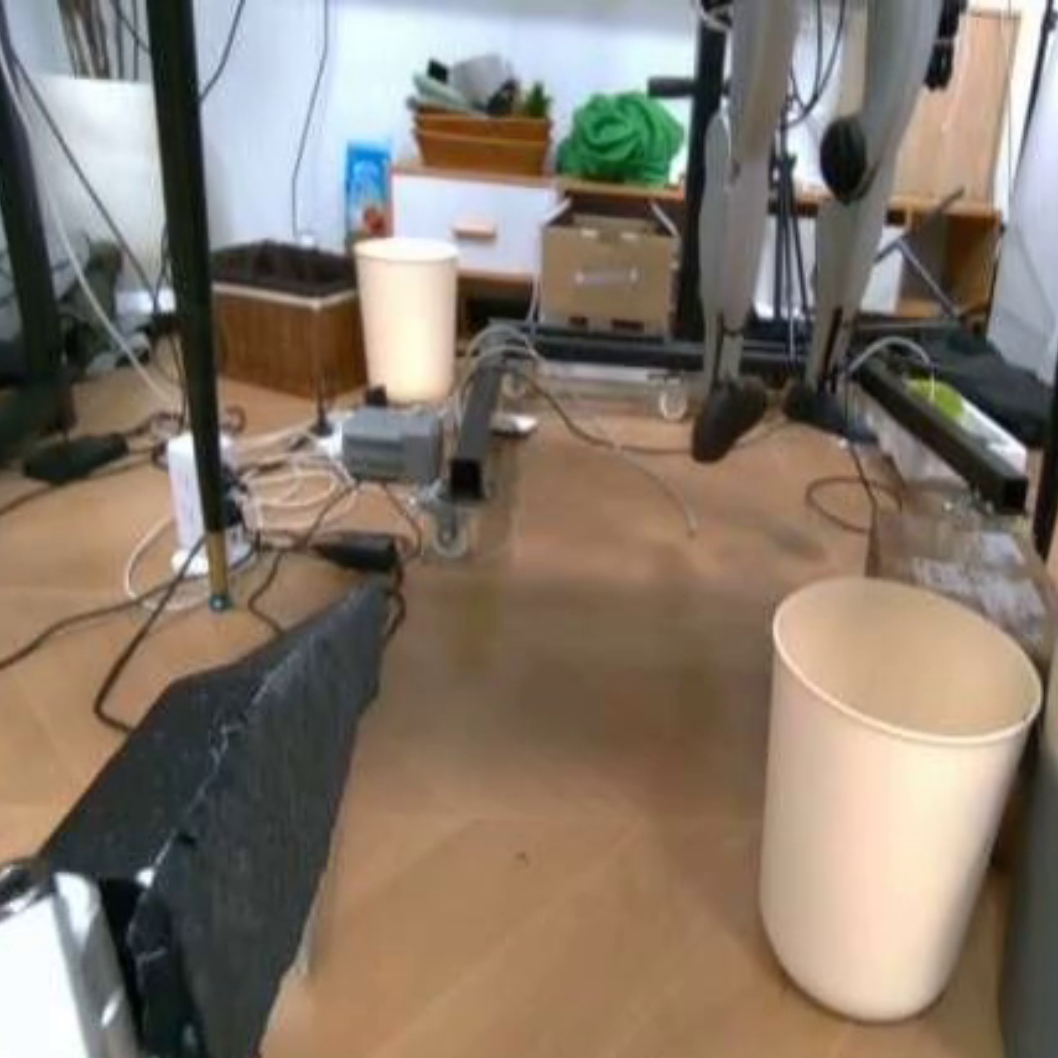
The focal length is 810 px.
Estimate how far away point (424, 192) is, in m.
2.24
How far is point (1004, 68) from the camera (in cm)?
228.2
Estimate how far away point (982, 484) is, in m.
1.50
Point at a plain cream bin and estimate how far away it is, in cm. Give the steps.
Location: (932, 761)
Opposite edges: (767, 794), (1002, 806)
Size in pixels = sqrt((1002 - 767)^2 + (806 - 794)^2) = 235 px
Physical size ≈ 19.3 cm
Depth = focal length * physical size / size in pixels = 810 * 19.3 / 235 = 66.5 cm
